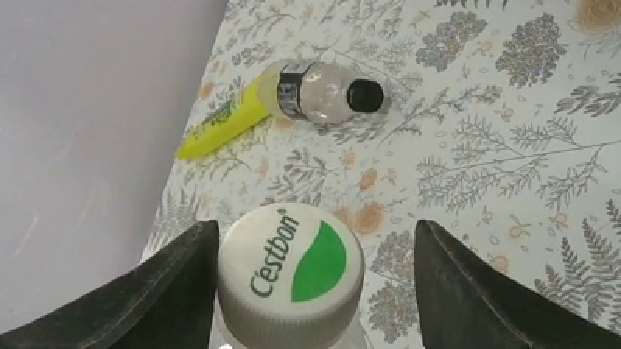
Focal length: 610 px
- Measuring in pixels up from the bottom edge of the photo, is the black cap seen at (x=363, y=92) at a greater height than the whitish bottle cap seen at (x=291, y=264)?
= yes
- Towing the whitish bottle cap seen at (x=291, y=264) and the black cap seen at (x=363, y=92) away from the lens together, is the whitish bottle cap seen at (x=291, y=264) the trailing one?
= yes
